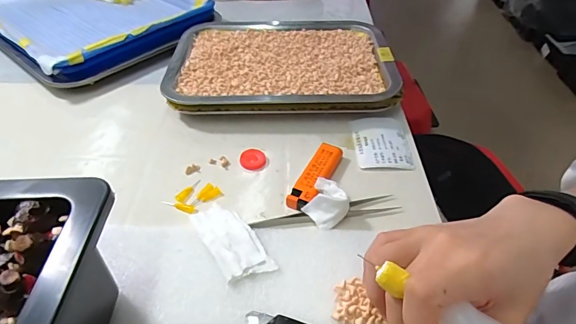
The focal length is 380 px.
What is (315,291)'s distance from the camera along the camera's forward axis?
0.886 feet

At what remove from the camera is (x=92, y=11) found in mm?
566

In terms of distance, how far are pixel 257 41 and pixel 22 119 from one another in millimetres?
294

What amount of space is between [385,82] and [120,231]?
306 millimetres

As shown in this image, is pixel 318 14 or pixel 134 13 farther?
pixel 318 14

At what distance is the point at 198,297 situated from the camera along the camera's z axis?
0.266 meters

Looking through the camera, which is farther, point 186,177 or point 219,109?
point 219,109

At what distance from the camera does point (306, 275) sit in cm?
27.9

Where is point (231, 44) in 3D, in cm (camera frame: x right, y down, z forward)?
(-7.2, -15.0, 48.2)

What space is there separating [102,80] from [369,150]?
325 mm

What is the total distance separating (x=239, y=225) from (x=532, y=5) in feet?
7.684

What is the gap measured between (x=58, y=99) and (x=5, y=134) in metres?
0.068

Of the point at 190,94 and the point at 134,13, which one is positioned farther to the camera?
the point at 134,13

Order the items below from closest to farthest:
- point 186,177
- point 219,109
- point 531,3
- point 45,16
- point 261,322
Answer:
point 261,322, point 186,177, point 219,109, point 45,16, point 531,3

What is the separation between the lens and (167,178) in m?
0.359

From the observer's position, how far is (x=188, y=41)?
0.500m

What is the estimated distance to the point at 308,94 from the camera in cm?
40.3

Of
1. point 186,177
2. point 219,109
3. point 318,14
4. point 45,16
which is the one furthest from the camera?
point 318,14

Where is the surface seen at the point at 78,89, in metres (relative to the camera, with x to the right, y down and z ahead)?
(-0.246, -0.085, 0.445)

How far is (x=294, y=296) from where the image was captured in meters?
0.267

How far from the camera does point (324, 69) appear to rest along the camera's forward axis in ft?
1.441

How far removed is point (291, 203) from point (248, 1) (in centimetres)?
45.6

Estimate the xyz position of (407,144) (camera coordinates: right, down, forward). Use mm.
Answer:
(123, -18, 389)
